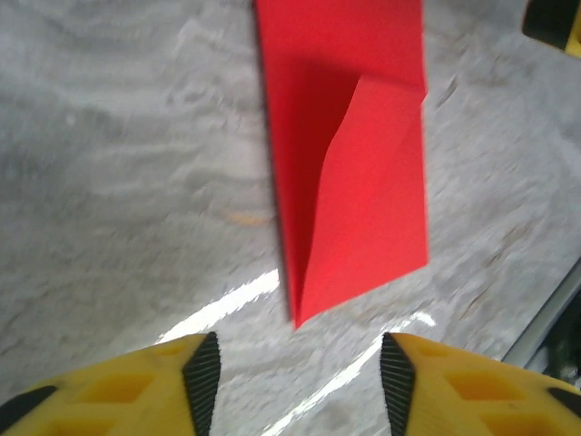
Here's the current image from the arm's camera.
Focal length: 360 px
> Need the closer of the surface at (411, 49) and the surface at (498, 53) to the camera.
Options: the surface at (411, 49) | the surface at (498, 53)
the surface at (411, 49)
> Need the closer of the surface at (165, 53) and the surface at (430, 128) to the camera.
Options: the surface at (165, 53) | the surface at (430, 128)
the surface at (165, 53)
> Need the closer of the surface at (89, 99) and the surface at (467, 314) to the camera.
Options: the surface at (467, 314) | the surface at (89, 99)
the surface at (89, 99)
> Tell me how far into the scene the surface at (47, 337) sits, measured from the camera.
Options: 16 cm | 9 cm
9 cm
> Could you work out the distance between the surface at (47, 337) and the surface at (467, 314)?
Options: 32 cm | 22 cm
22 cm
